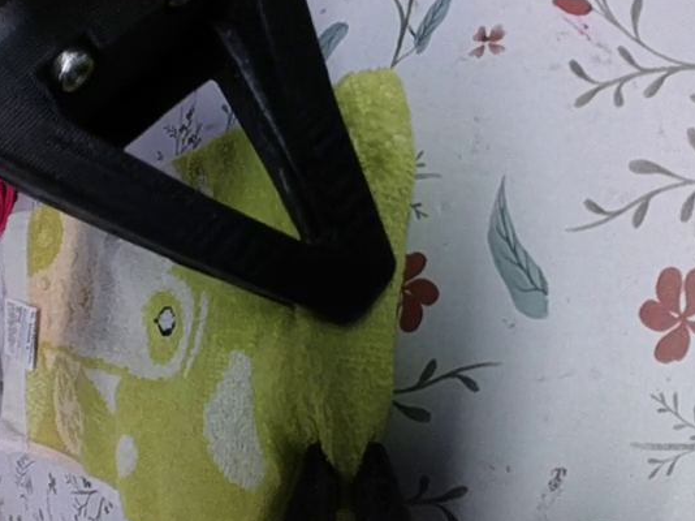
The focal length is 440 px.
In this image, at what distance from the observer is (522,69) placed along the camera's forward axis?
0.317 feet

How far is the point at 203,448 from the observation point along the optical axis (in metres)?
0.114

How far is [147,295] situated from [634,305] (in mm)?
141

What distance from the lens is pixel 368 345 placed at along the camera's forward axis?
94 mm

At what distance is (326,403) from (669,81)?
10.6cm

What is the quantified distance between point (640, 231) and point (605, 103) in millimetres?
30

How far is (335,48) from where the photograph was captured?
0.130 m

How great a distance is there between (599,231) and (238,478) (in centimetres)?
10.6

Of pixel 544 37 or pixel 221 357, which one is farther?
pixel 221 357

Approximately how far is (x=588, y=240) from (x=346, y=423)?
0.211 feet

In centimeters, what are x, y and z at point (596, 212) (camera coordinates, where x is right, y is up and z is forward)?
(5.3, 1.0, 8.4)

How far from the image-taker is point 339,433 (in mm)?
90

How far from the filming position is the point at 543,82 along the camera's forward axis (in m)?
0.094

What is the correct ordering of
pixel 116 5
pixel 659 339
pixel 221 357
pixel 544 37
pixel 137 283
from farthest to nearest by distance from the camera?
1. pixel 137 283
2. pixel 221 357
3. pixel 544 37
4. pixel 659 339
5. pixel 116 5

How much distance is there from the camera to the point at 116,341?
0.145m

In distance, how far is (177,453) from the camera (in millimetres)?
119

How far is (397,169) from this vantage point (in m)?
0.099

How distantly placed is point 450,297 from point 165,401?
9.3 cm

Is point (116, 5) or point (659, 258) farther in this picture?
point (659, 258)

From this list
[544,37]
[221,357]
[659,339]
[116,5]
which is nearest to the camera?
[116,5]

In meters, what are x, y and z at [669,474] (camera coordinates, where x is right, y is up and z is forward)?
(0.064, -0.044, 0.066)

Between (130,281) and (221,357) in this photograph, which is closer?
(221,357)

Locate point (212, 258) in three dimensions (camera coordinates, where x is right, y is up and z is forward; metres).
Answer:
(-0.021, 0.000, 0.067)
